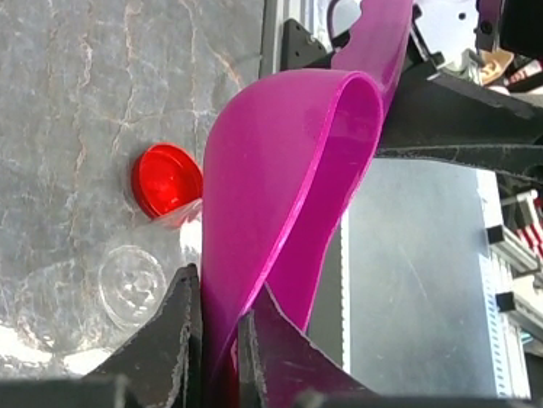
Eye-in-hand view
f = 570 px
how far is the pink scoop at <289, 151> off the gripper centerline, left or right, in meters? 0.016 m right
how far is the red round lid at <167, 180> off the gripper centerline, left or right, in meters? 0.045 m left
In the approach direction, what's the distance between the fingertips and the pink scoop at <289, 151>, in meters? 0.014 m
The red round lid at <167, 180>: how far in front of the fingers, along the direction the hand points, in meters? 0.216 m
